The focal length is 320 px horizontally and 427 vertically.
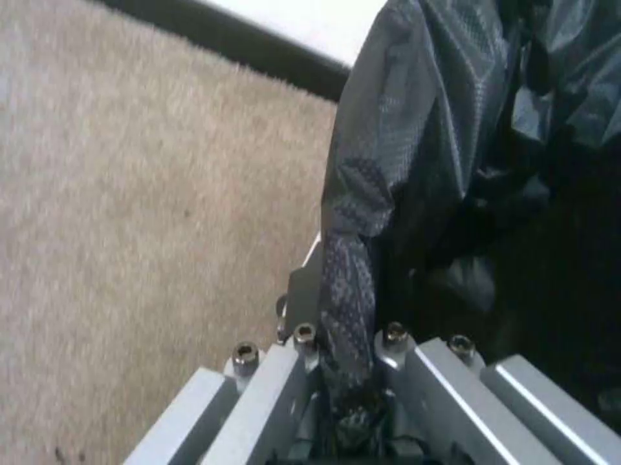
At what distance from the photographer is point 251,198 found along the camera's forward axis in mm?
413

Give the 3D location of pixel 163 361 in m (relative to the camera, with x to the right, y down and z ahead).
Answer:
(-0.150, 0.098, 0.319)

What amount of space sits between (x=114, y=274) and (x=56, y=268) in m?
0.06

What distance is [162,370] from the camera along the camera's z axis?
0.32 m

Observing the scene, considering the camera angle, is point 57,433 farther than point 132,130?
No

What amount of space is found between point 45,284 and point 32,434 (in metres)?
0.11

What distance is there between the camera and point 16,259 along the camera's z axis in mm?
315

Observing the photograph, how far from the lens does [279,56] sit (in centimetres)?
46.4

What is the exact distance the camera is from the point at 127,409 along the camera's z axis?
0.29m

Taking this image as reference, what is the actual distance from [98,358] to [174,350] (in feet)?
0.23

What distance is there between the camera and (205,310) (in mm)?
350

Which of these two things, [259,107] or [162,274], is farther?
[259,107]

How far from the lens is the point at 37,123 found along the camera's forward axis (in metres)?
0.36

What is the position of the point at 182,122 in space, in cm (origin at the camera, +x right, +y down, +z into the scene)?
(-17.0, -11.2, 41.9)

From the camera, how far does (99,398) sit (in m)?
0.29

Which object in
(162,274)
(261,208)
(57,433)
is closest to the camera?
(57,433)

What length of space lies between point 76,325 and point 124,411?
0.275 ft

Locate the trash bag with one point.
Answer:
[414, 148]
